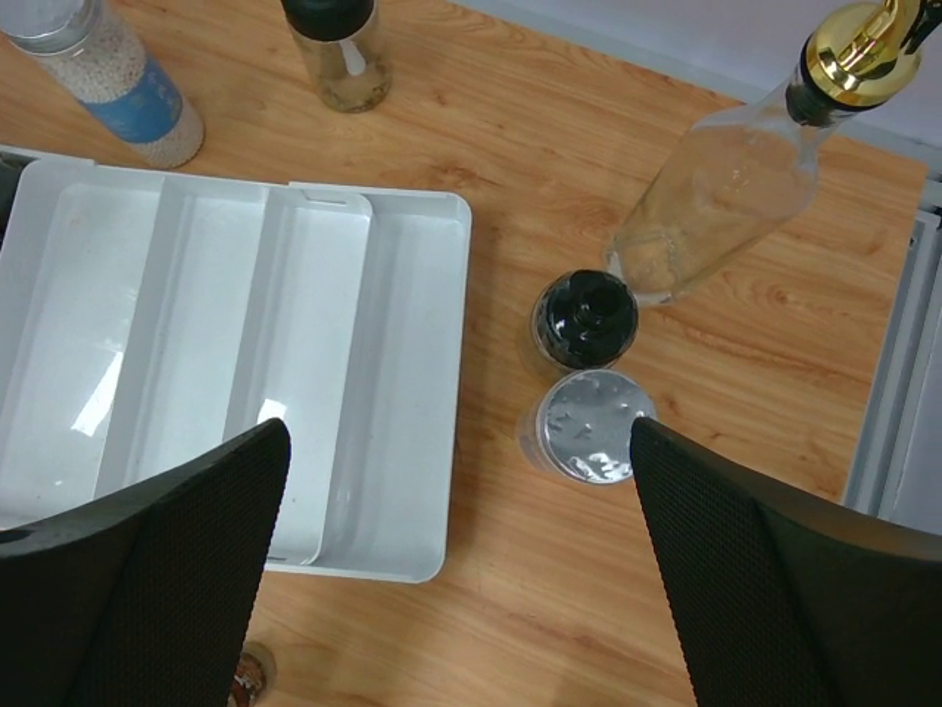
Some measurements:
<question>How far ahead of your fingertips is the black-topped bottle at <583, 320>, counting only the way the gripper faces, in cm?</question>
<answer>13.4 cm.</answer>
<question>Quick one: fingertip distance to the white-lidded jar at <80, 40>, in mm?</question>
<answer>347 mm.</answer>
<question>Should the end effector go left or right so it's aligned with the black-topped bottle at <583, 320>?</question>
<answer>Right.</answer>
